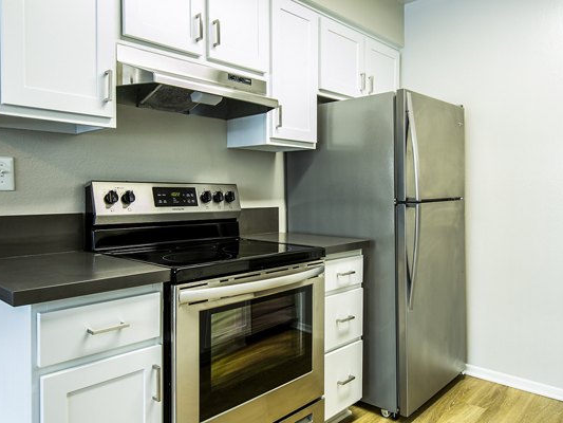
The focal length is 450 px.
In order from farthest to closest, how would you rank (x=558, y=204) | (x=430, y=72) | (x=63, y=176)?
(x=430, y=72), (x=558, y=204), (x=63, y=176)

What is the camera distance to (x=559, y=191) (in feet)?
7.90

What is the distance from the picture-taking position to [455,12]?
9.14 feet

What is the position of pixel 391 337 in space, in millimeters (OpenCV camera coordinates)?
(539, 619, 2187)

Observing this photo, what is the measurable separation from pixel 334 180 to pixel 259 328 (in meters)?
1.01

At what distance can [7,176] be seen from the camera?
158 centimetres

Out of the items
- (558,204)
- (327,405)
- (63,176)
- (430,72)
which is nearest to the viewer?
(63,176)

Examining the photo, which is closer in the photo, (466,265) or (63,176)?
(63,176)

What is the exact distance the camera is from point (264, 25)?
2.09 metres

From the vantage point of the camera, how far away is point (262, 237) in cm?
231

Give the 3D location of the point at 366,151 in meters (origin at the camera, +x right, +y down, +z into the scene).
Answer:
(0.43, -0.30, 2.26)

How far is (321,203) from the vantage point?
2.47m

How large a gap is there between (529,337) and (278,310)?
1.68 metres

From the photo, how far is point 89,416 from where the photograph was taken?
1236 mm

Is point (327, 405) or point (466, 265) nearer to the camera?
point (327, 405)

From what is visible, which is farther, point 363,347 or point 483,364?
point 483,364

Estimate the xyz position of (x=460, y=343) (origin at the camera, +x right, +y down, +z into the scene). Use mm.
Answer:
(1065, 784, 2651)

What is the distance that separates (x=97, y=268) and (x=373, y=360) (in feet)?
4.80

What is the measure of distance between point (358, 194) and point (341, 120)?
407mm

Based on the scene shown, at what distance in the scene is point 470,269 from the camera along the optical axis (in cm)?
276

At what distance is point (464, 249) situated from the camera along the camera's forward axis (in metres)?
2.70

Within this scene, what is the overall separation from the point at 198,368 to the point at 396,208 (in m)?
1.21

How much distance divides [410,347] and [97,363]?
1.49m
